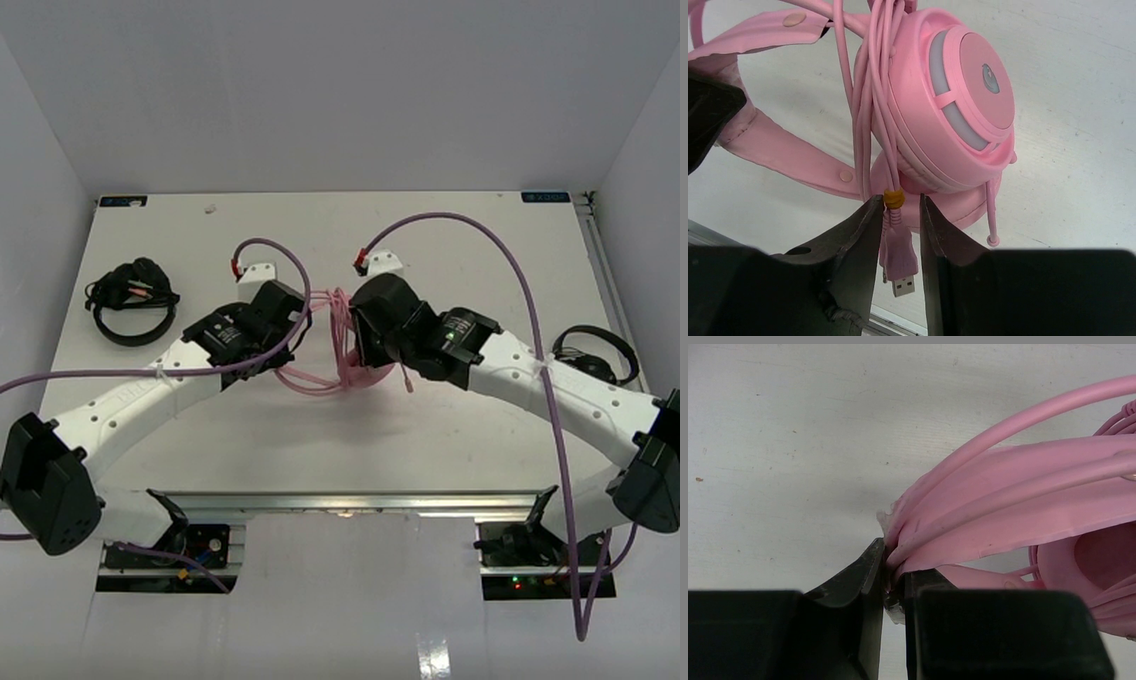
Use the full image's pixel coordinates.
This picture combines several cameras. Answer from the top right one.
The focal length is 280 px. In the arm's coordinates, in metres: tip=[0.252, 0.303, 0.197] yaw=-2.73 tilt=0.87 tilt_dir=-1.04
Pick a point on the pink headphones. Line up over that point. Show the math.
Pink headphones: at (958, 105)
Going straight down, the gripper lands at: (900, 202)
Gap right in the image ≈ 0.030 m
Gap up in the image ≈ 0.048 m
Image right, in the arm's axes = (cos(yaw), sin(yaw)) = (cos(-2.73), sin(-2.73)) = (-0.916, -0.400)
Image up, in the arm's axes = (-sin(yaw), cos(yaw)) = (0.400, -0.916)
Move = gap right * image right + gap up * image up = 0.030 * (-0.916, -0.400) + 0.048 * (0.400, -0.916) = (-0.008, -0.056) m
New position = tip + move = (0.252, 0.303) + (-0.008, -0.056) = (0.244, 0.247) m
Length of the move = sqrt((-0.008)^2 + (-0.056)^2) = 0.057 m
Lined up already (within 0.02 m)? 0.057 >= 0.02, so no
